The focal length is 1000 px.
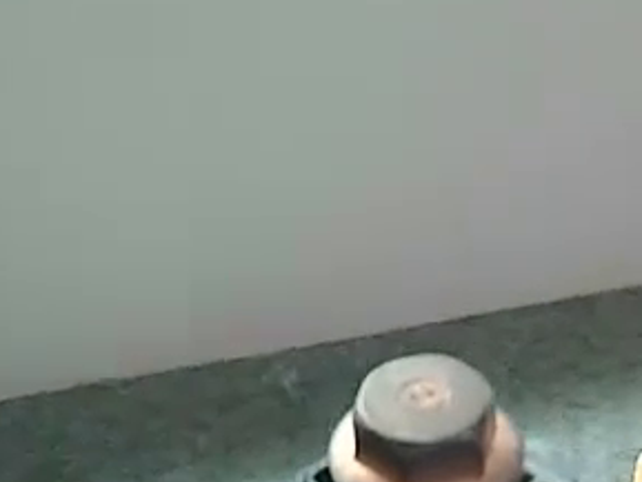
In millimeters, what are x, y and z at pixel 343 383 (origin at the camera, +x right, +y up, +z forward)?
(11, -74, 522)

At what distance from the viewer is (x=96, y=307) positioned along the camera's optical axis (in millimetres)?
505

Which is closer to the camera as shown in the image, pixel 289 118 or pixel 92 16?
pixel 92 16

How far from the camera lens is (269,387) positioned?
520mm

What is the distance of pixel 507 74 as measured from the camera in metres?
0.513

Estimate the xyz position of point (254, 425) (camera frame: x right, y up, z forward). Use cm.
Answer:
(-3.3, -9.0, 49.3)

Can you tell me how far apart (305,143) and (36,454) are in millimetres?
193

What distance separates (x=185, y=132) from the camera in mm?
479

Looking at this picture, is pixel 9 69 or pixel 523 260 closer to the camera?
pixel 9 69

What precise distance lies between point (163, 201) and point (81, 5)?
0.315 ft

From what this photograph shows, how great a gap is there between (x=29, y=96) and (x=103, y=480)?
17.1cm

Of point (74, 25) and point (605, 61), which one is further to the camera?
point (605, 61)

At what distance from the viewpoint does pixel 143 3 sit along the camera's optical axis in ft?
1.474

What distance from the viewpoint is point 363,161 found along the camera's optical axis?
0.511 m

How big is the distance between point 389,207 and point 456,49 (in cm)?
8.8

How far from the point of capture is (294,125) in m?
0.493

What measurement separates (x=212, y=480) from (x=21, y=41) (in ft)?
0.672

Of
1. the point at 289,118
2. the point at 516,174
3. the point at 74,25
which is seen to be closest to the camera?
the point at 74,25

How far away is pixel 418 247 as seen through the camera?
543 millimetres

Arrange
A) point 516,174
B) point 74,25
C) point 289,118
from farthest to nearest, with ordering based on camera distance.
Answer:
point 516,174
point 289,118
point 74,25

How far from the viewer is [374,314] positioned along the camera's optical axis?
1.816 ft

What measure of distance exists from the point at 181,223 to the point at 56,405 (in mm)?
113

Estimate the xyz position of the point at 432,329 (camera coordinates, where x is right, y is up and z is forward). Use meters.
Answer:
(0.063, -0.051, 0.567)
